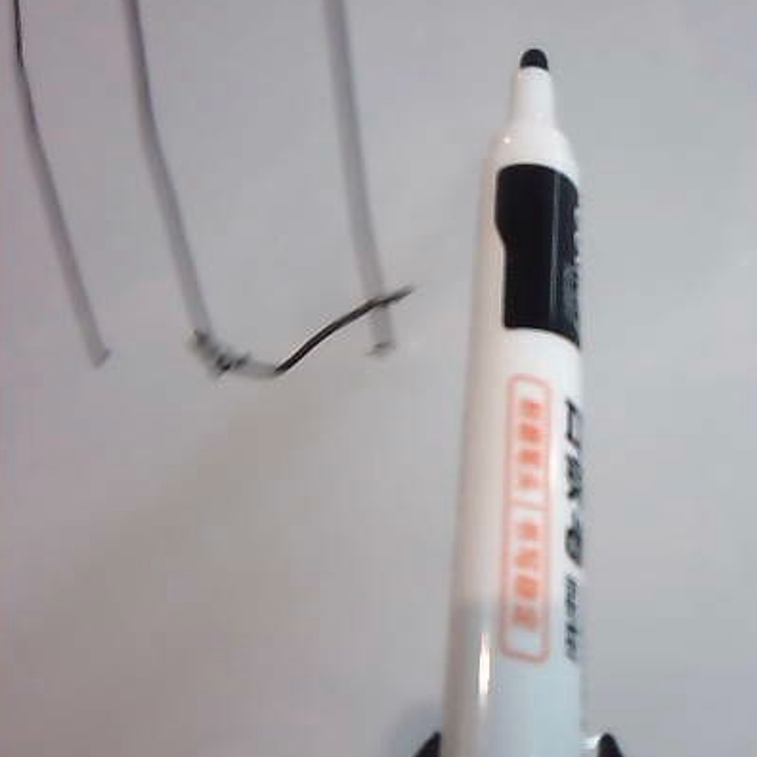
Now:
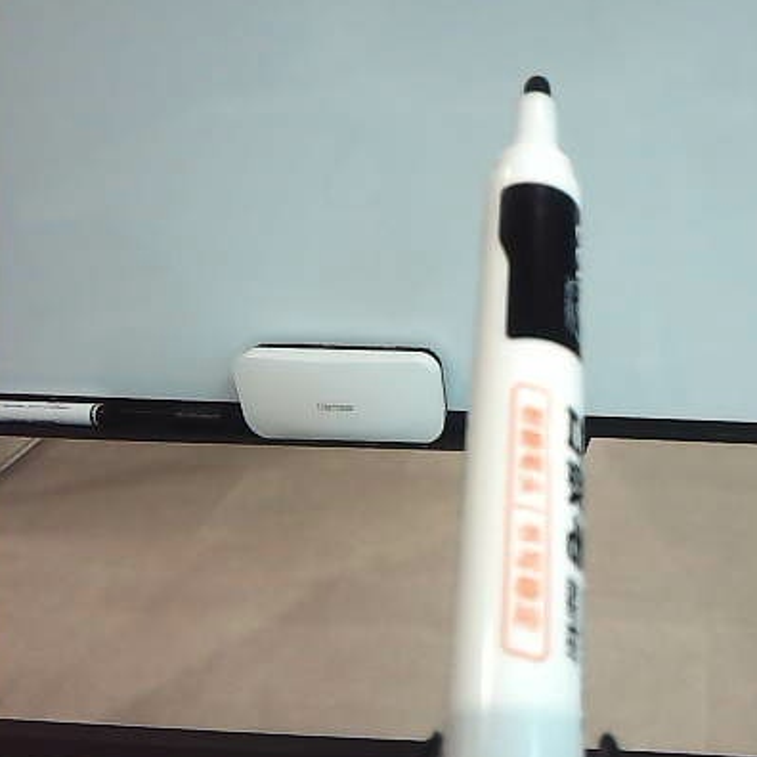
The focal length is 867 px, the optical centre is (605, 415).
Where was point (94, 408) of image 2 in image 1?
out of view
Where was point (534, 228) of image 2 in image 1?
moved
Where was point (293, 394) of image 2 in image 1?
out of view
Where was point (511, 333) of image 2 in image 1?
moved
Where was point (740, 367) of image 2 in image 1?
out of view
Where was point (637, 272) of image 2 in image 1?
out of view
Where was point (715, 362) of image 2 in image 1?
out of view
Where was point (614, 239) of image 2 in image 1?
out of view
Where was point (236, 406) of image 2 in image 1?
out of view
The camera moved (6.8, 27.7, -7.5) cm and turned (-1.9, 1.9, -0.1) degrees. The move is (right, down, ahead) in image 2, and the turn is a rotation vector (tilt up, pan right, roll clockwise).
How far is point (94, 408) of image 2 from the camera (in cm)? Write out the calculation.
Same point in image 1: out of view, so can't triangulate
Estimated depth ≈ 58.3 cm
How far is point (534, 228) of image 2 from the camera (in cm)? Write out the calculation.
Same point in image 1: it moved, so can't triangulate
Estimated depth ≈ 12.5 cm
